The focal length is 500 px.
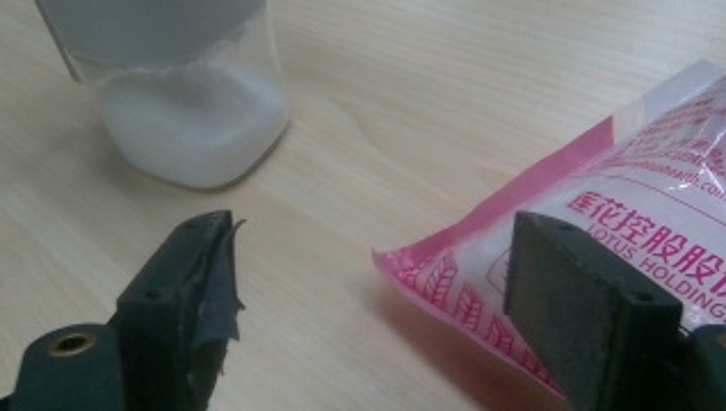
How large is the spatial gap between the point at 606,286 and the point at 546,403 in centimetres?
9.7

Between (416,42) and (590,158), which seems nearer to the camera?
(590,158)

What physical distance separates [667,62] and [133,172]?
0.936 feet

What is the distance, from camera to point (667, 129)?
0.155 meters

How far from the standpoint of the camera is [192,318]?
2.78 inches

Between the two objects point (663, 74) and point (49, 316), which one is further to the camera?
point (663, 74)

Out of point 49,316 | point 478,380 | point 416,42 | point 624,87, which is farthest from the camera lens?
point 416,42

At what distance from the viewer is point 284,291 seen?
187 millimetres

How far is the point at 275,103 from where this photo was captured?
229 millimetres

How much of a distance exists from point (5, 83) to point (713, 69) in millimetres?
371

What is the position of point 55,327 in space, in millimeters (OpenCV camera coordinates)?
(-117, 46, 179)

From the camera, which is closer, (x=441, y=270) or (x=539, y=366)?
(x=539, y=366)

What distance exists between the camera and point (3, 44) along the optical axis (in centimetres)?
33.6

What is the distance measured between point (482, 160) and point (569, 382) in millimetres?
158

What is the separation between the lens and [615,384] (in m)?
0.073

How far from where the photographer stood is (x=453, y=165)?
230 millimetres

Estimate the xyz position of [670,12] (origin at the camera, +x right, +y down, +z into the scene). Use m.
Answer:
(0.185, -0.117, 0.314)

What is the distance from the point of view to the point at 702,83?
17.7cm

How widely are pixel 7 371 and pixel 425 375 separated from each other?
148 millimetres

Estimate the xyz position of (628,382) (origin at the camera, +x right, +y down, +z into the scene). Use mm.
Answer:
(37, 25, 72)

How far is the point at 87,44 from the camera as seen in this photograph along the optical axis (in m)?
0.174

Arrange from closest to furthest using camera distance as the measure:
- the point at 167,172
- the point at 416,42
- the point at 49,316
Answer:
the point at 49,316, the point at 167,172, the point at 416,42

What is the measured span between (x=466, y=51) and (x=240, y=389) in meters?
0.226
